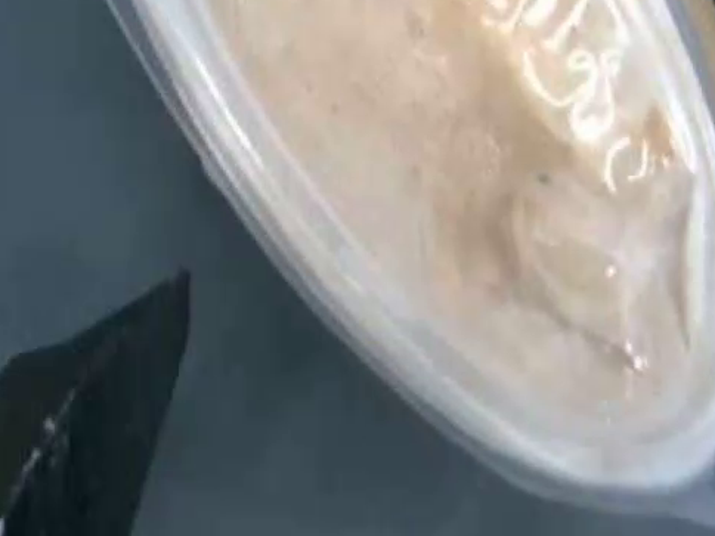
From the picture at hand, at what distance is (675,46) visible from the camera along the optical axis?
0.211 meters

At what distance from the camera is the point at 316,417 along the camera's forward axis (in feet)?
0.641

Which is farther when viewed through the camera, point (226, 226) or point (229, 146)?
point (226, 226)

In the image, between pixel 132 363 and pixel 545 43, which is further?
pixel 545 43

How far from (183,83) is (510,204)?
0.363 feet

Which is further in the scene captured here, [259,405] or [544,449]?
[259,405]

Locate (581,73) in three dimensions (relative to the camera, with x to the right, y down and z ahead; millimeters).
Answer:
(67, -43, 211)

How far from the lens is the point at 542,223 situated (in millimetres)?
206

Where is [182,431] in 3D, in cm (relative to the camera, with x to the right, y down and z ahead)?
(-4.1, 3.0, 17.4)

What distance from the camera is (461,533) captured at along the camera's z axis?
0.699 feet

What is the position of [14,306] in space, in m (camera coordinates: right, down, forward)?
(-0.074, 0.006, 0.161)

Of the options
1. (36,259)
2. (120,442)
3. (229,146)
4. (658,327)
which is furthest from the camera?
(658,327)

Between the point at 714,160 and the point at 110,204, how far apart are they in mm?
169

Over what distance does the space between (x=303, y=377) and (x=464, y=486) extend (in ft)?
0.197

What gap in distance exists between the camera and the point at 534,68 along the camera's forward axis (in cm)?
21.4

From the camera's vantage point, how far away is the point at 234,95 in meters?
0.130

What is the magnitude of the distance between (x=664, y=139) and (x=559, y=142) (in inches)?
1.21

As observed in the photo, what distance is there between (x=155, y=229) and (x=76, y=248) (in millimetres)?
20

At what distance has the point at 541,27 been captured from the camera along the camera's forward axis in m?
0.211

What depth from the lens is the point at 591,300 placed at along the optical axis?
19.9cm

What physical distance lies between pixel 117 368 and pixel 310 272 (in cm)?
4.1

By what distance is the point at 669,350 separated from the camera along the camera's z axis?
193mm

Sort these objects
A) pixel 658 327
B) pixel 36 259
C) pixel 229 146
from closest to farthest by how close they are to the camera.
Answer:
pixel 229 146 < pixel 36 259 < pixel 658 327
